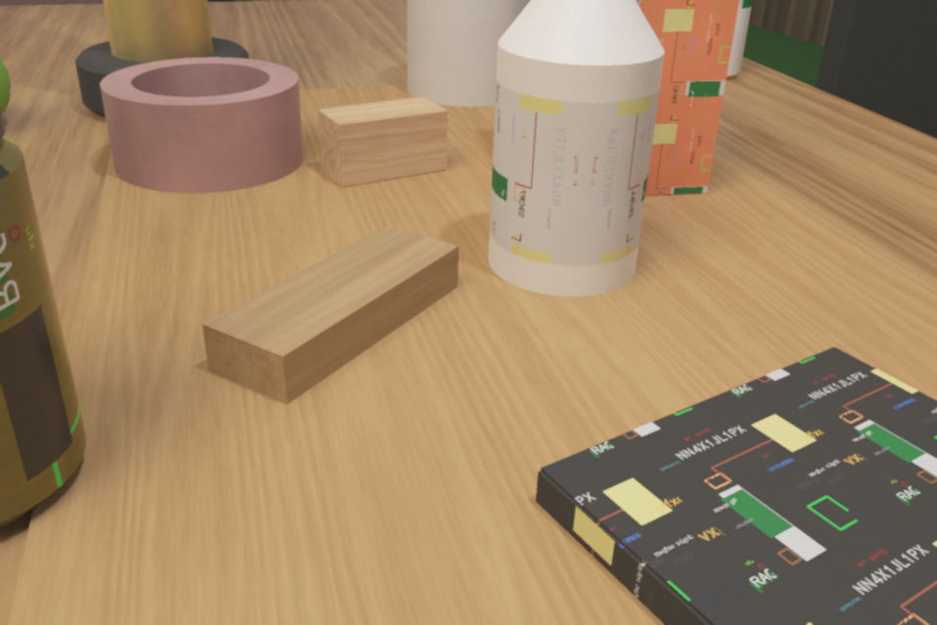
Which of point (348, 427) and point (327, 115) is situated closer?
point (348, 427)

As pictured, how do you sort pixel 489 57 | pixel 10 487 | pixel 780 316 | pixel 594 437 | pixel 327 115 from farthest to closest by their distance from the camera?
pixel 489 57, pixel 327 115, pixel 780 316, pixel 594 437, pixel 10 487

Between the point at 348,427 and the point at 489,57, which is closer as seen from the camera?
the point at 348,427

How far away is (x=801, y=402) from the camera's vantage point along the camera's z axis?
0.957 feet

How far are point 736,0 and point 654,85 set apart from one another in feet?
0.423

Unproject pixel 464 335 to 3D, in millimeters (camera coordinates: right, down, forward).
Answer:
(-2, 9, 349)

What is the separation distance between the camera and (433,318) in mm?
360

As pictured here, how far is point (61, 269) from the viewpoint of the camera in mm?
395

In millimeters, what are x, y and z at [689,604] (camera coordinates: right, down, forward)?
(54, 71, 215)

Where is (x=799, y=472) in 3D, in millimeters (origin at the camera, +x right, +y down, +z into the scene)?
(98, 47, 260)

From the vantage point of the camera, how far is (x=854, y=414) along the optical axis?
287mm

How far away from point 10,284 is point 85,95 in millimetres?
416

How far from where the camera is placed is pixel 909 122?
6.770ft

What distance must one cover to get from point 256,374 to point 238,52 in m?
0.380

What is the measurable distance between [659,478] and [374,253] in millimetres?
164

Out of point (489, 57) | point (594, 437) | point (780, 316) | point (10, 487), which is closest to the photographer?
point (10, 487)

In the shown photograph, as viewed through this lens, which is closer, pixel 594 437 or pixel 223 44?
pixel 594 437

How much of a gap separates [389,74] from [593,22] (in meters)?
0.413

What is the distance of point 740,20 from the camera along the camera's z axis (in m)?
0.713

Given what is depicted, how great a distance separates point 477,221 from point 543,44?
12.8 centimetres

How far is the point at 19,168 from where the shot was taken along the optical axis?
8.82 inches

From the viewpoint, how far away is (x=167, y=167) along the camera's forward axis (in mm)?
467

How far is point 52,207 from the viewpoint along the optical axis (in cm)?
45.7
